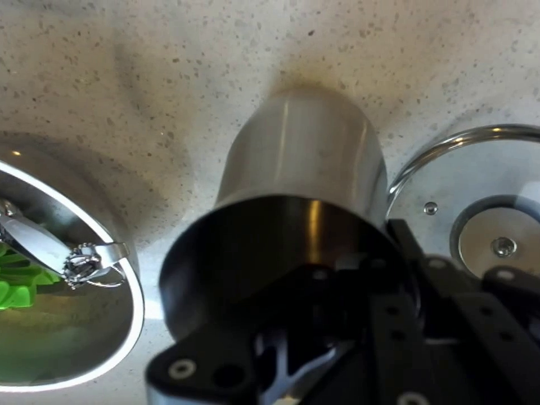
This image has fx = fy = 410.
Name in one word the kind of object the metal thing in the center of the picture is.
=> Container
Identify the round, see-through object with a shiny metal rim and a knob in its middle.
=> It is a glass pot lid.
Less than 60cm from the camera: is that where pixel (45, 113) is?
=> Yes
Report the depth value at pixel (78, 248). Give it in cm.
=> 24.5
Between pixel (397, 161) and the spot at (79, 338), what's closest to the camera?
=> pixel (397, 161)
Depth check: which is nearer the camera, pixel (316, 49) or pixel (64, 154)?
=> pixel (316, 49)
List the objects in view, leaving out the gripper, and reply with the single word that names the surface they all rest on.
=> Countertop
